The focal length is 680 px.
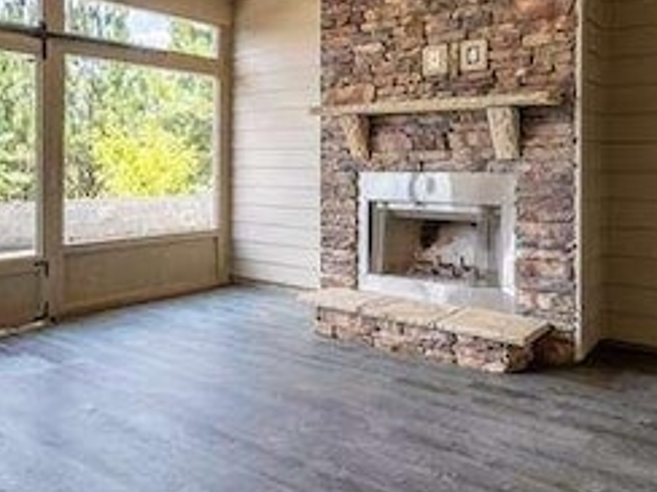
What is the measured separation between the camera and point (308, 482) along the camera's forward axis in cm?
295

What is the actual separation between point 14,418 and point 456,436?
216cm

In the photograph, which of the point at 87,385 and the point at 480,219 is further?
the point at 480,219

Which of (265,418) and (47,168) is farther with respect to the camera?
(47,168)

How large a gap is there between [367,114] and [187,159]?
2.09 meters

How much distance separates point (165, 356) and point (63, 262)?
59.2 inches

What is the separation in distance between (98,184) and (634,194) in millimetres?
4035

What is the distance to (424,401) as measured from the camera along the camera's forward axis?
159 inches

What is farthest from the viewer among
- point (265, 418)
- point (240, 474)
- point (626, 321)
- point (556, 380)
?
point (626, 321)

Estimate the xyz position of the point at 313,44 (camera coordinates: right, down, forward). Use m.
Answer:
(-0.18, -1.93, 6.43)

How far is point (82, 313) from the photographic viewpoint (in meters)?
5.51

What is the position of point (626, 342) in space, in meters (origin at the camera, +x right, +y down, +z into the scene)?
(1.92, 0.61, 5.39)

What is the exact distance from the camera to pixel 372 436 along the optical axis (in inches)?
137

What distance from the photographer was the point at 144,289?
6.15 meters

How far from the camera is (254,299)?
6369 mm

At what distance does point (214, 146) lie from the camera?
22.5 feet

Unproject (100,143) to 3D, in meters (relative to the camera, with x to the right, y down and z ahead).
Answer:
(-2.00, -0.89, 5.62)

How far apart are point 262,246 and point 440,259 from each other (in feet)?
6.90

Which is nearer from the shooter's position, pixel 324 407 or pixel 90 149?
pixel 324 407

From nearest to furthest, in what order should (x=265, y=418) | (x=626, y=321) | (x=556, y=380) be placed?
(x=265, y=418) < (x=556, y=380) < (x=626, y=321)

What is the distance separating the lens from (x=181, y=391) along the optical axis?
3.88 metres

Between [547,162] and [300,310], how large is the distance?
2.33 meters

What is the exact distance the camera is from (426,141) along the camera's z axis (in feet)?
17.2
